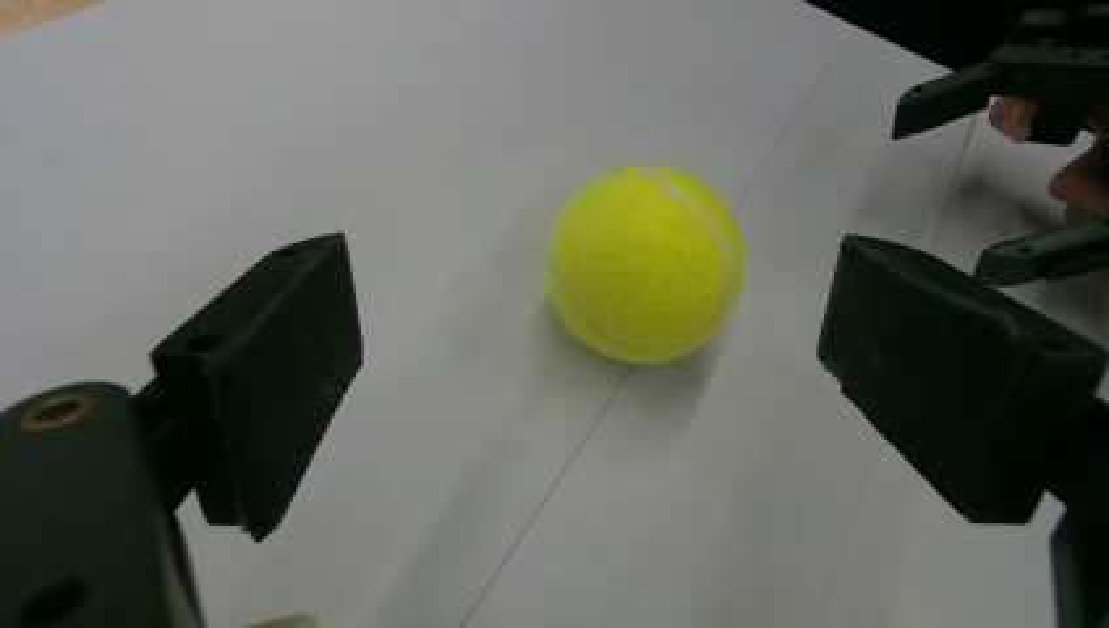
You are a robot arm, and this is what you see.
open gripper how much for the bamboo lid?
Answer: No bamboo lid in view.
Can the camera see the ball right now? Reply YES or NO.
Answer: YES.
